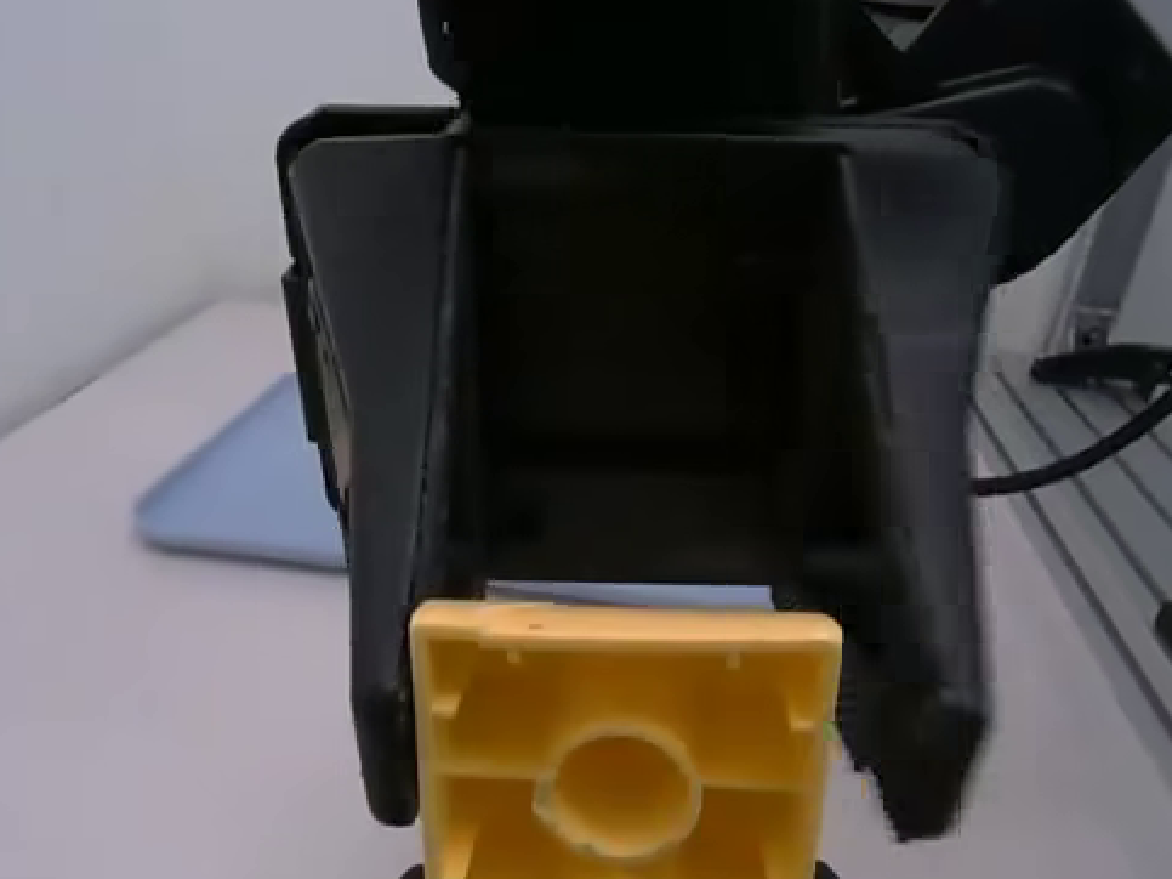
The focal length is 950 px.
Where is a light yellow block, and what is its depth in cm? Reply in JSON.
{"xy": [627, 761], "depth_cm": 7.9}
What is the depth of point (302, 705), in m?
0.42
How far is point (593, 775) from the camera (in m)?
0.08
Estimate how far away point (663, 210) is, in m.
0.12
